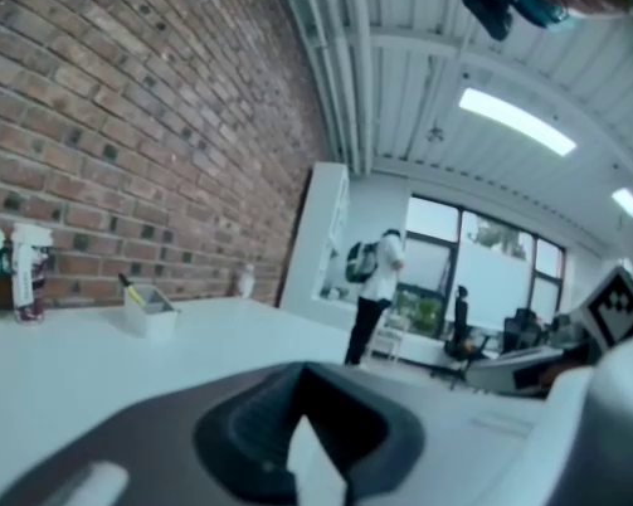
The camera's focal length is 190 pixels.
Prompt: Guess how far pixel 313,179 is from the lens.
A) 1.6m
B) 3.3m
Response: A

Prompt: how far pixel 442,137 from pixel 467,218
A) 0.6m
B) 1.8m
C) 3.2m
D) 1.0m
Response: B

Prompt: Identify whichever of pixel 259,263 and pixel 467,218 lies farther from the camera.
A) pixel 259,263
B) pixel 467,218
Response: B

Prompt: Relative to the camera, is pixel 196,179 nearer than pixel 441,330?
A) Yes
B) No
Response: A

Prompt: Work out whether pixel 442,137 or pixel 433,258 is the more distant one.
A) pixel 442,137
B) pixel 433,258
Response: B

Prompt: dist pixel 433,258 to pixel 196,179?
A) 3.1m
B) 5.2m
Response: A

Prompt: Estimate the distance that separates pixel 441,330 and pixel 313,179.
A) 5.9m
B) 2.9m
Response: B

